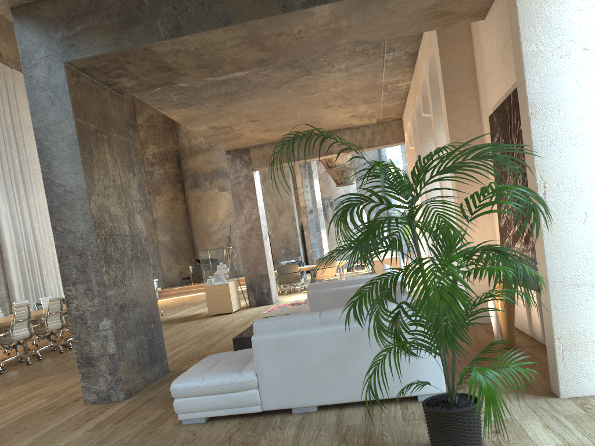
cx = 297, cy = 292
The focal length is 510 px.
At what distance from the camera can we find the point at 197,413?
3923mm

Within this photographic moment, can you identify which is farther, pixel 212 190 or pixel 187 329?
pixel 212 190

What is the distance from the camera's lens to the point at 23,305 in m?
8.55

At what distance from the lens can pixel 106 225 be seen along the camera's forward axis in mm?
5126

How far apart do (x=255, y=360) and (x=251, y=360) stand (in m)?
0.41

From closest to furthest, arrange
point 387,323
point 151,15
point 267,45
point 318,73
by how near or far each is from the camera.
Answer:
point 387,323 → point 151,15 → point 267,45 → point 318,73

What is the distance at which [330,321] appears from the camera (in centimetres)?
382

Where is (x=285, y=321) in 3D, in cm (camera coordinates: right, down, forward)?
(-9, 22, 386)

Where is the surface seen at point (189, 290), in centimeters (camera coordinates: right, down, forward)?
(-516, -6, 2433)

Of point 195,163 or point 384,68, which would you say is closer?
point 384,68

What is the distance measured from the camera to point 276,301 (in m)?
13.0

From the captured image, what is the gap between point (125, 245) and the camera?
5461mm

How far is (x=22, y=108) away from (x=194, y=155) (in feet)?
32.7

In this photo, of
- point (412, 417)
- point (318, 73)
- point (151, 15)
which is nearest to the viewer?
point (412, 417)

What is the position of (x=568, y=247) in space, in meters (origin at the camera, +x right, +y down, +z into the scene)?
(1.71, -0.28, 3.21)

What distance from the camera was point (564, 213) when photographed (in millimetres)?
3199

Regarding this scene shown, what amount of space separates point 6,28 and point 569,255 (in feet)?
66.5

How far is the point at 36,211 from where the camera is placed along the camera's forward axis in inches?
683

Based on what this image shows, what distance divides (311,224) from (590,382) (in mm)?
15496

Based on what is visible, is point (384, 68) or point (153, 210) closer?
point (384, 68)

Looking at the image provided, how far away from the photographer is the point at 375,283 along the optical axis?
258 cm

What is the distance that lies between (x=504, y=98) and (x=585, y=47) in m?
1.92

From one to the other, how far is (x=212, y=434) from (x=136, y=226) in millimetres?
3035
